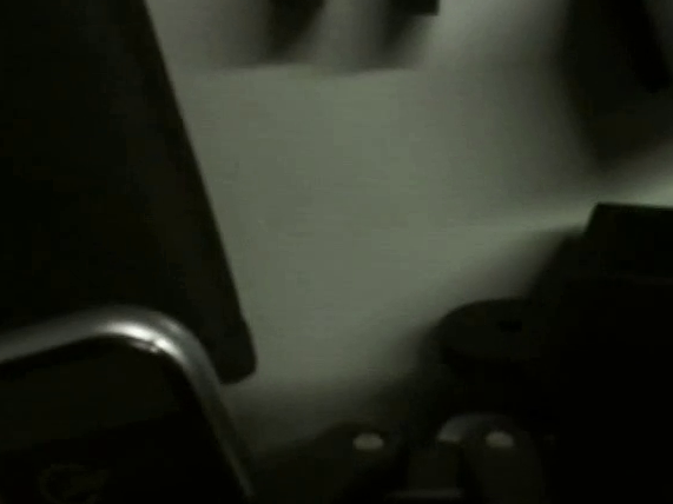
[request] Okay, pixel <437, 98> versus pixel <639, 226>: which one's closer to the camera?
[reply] pixel <639, 226>
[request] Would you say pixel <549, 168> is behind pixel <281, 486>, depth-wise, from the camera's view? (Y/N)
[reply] Y
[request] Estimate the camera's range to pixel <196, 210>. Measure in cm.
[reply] 15.8
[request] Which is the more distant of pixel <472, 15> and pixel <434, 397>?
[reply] pixel <434, 397>
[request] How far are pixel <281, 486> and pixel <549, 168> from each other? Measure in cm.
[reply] 7.9
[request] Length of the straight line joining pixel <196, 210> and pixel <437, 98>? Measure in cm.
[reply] 4.8
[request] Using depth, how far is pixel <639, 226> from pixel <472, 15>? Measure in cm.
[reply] 4.7
